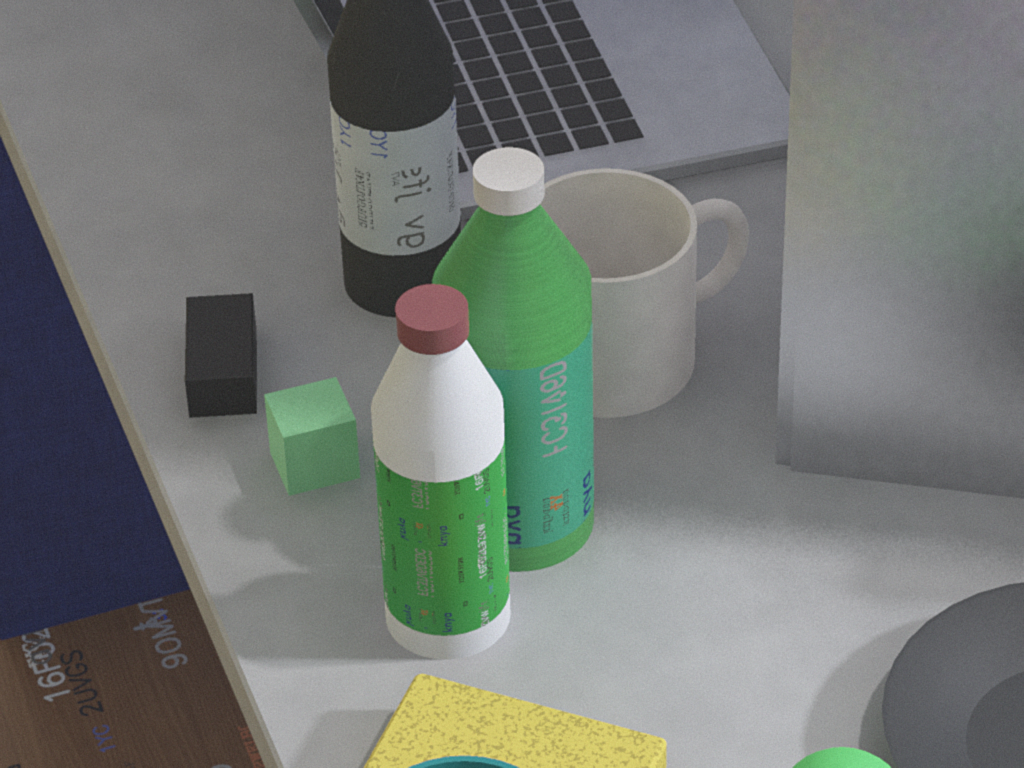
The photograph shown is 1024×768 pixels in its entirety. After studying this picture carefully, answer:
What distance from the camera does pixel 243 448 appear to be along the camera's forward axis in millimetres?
1546

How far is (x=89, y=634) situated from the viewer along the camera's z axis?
252.6 centimetres

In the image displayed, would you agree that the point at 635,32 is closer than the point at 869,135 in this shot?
No

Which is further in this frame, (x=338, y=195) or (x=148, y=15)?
(x=148, y=15)

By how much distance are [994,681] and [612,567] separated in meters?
0.182

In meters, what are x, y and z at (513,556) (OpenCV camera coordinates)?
(0.001, 0.078, 1.472)

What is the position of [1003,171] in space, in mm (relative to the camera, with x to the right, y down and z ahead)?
(209, -91, 1387)

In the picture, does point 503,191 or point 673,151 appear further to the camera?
point 673,151

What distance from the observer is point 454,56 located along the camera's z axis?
176.0cm

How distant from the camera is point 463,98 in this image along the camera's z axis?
1.729 m

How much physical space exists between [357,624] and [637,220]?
0.847 ft

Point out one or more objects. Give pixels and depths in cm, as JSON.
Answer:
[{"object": "mug", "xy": [649, 303], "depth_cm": 151.5}, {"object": "bottle", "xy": [441, 483], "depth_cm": 136.8}]

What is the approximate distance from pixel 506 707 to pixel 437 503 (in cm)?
9.2

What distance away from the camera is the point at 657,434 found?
1.546m

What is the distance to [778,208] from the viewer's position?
167.3 centimetres

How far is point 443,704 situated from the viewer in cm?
138.5

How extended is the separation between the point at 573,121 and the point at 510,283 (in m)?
0.347

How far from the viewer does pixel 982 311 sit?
4.721 ft
